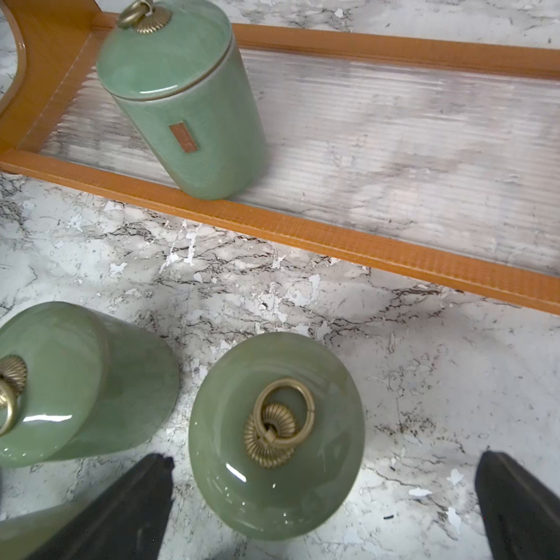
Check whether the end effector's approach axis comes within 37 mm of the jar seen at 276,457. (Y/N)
Y
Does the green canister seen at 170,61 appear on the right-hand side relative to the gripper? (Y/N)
N
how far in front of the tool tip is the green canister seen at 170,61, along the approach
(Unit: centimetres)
13.8
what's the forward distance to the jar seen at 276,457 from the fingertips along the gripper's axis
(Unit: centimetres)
1.7
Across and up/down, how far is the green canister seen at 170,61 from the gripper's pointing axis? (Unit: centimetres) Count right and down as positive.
-7.8, -11.1
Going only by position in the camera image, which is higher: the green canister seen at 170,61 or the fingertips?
the green canister seen at 170,61
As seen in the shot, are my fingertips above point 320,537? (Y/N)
Y
